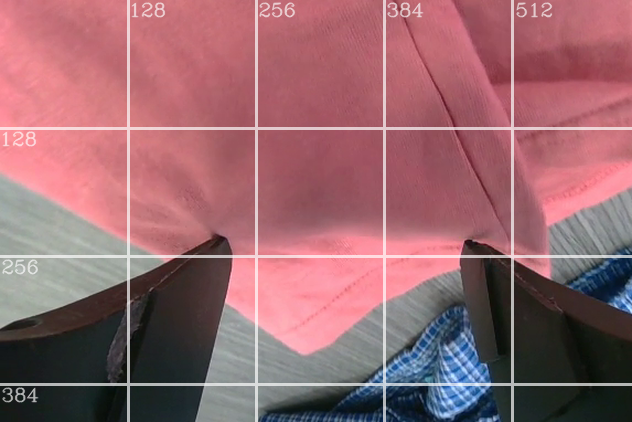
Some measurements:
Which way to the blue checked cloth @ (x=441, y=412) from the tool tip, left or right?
Right.
